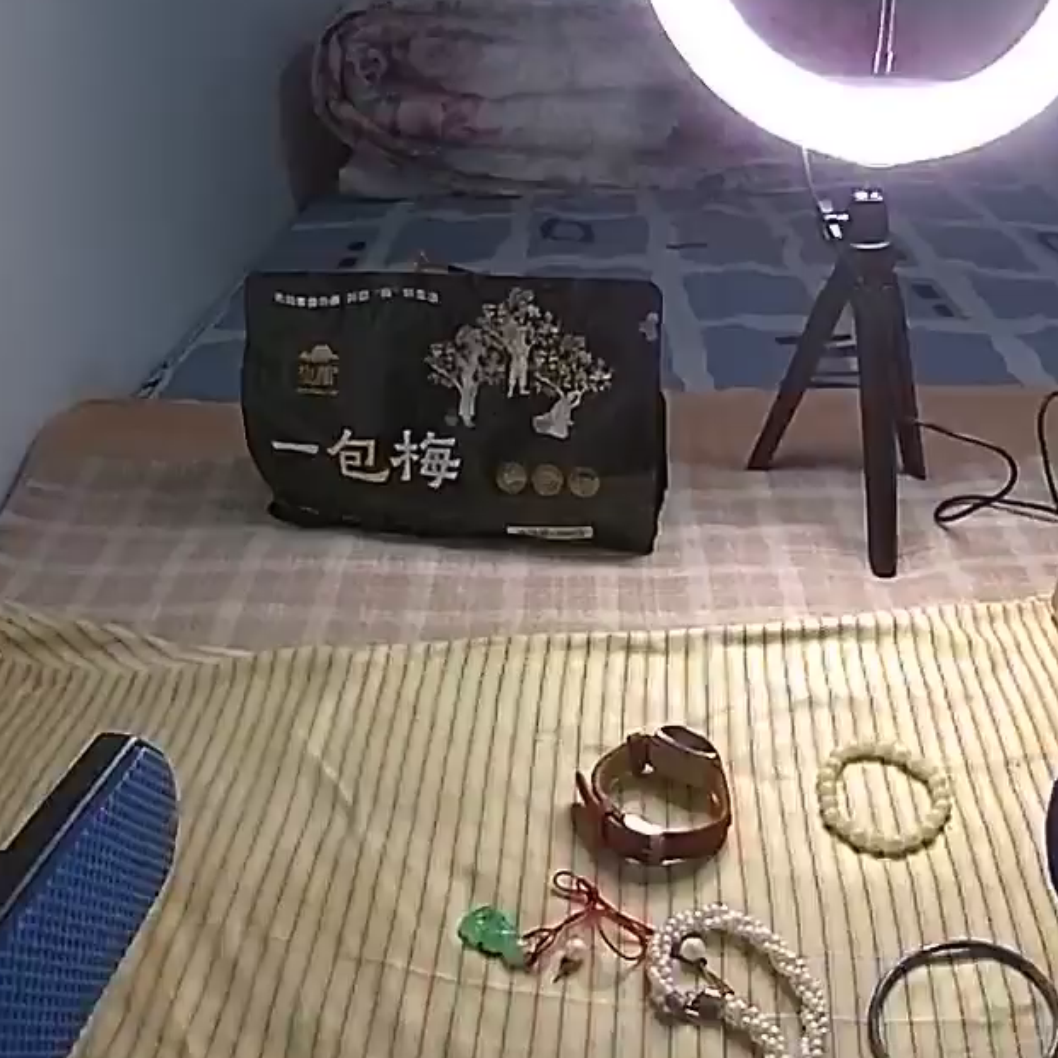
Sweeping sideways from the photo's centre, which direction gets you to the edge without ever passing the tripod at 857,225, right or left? left
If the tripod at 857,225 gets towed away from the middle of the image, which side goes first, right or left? right
